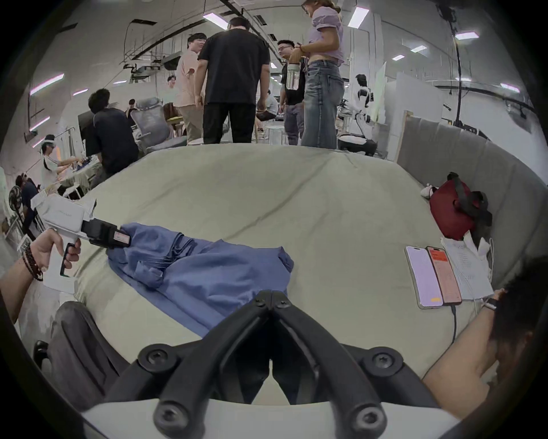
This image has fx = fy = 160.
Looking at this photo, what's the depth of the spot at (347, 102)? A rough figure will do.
204 centimetres.

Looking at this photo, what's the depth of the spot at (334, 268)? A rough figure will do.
27 centimetres.

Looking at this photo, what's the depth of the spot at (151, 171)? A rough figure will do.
68 centimetres.

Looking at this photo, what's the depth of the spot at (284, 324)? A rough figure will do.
7 centimetres.

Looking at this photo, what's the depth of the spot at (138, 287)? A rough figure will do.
21 centimetres.

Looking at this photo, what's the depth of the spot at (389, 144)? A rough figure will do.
222 centimetres.

